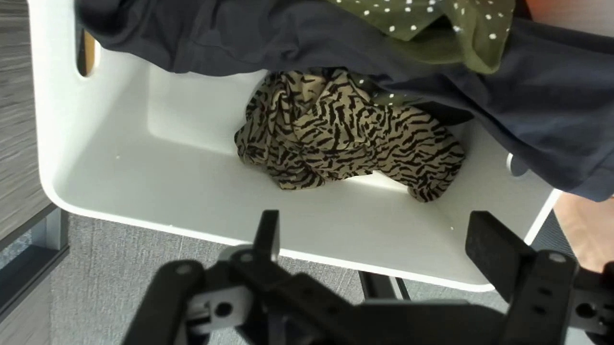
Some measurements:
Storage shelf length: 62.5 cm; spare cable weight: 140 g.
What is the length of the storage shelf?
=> The storage shelf is 62.5 cm long.
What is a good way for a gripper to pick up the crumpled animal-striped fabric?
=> Pinch a raised fold and lift
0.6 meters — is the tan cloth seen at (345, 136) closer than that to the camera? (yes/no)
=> yes
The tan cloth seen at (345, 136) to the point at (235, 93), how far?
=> 0.134 meters
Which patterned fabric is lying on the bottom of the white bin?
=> The tan and black striped one
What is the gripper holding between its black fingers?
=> The gripper is not holding anything.
